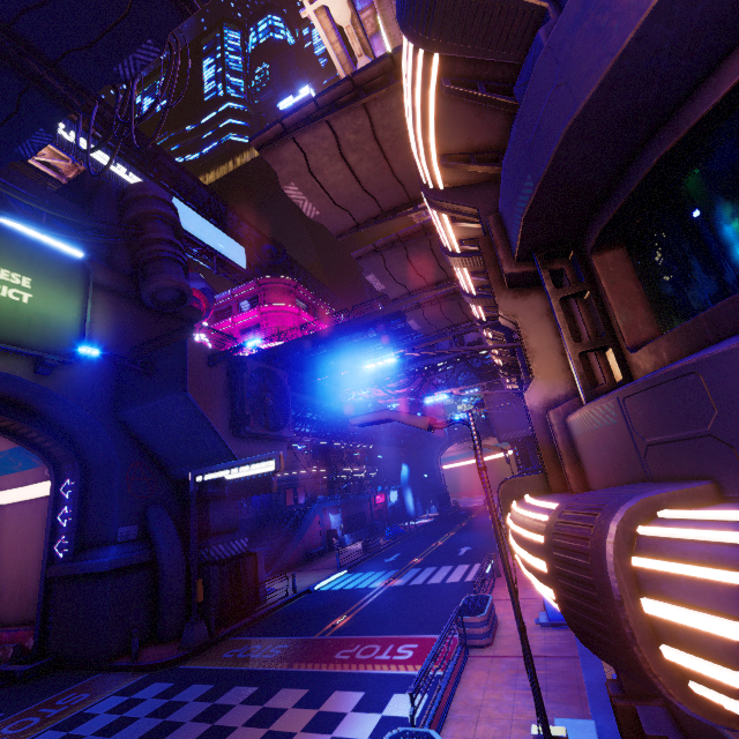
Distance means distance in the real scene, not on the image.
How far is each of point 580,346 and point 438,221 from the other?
3358mm

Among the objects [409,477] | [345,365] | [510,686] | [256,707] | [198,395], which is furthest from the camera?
[409,477]

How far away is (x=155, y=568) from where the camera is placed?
59.4 feet

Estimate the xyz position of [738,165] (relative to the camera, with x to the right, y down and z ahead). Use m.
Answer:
(2.14, -1.18, 2.14)

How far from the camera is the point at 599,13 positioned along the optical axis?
212 cm

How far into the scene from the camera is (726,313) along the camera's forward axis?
2.11 meters

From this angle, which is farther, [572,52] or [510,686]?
[510,686]

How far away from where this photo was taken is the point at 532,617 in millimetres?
12891

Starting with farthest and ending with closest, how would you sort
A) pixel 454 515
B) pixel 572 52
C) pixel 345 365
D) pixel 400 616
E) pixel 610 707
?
pixel 454 515, pixel 345 365, pixel 400 616, pixel 610 707, pixel 572 52

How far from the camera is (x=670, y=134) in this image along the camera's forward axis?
7.57 ft

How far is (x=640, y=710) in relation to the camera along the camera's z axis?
2986 millimetres

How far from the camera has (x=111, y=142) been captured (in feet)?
132

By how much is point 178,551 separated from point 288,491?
28501 mm

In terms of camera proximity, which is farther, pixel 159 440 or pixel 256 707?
pixel 159 440

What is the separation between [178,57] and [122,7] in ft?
3.92

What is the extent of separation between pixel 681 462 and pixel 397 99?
852 cm

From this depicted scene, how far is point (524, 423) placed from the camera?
31.6 metres

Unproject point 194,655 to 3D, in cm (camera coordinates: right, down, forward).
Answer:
(-713, 1165, 1506)

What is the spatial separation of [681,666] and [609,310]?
8.56 ft

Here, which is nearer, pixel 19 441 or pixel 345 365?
pixel 19 441

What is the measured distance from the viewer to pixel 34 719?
38.5 feet

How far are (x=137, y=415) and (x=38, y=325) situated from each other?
5647 mm

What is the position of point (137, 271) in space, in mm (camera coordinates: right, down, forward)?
(-12991, -5475, 20734)
